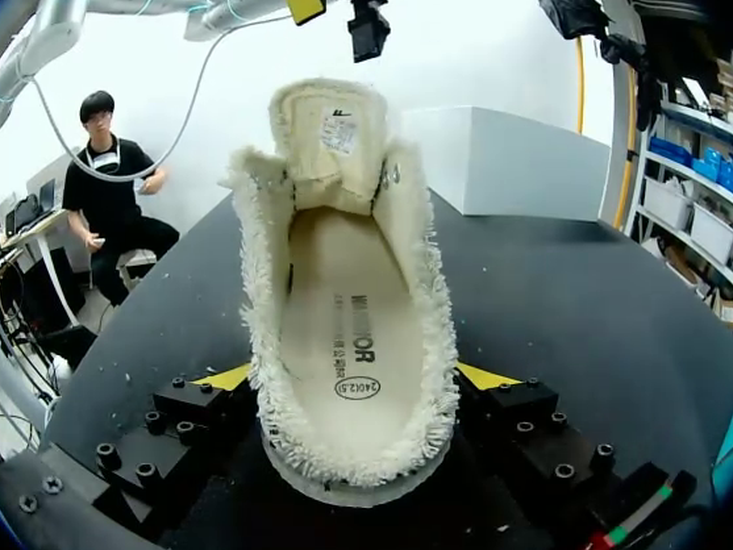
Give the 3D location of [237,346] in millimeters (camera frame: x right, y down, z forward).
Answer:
(-74, 42, 144)

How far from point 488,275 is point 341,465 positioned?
0.623 feet

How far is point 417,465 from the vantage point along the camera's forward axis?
0.066m

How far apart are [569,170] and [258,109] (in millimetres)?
1389

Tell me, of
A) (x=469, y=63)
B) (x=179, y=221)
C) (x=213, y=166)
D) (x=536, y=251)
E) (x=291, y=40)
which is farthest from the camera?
(x=179, y=221)

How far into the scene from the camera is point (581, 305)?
172 millimetres

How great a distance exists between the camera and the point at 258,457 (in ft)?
0.298

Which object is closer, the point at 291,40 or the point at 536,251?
the point at 536,251

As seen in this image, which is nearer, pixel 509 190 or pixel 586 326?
pixel 586 326

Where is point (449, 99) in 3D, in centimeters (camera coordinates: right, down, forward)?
(44.5, -92.3, 120.8)

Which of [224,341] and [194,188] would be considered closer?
[224,341]

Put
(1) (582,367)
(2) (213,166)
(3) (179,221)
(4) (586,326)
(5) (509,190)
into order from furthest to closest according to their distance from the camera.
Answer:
(3) (179,221), (2) (213,166), (5) (509,190), (4) (586,326), (1) (582,367)

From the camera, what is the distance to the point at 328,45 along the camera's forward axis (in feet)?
3.356

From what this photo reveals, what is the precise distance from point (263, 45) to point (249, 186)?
4.893ft

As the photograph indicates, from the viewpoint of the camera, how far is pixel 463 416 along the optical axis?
0.287 feet

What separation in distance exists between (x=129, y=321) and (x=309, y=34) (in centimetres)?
148.8

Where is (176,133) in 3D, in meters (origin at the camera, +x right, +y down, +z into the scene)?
(-1.050, -0.786, 1.131)

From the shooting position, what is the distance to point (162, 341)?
5.58 inches

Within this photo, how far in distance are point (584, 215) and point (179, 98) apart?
5.754 ft

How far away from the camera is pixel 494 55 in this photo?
1058mm

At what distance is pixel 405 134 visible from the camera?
21.92 inches

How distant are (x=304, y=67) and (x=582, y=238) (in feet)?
4.561

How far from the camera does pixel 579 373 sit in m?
0.119
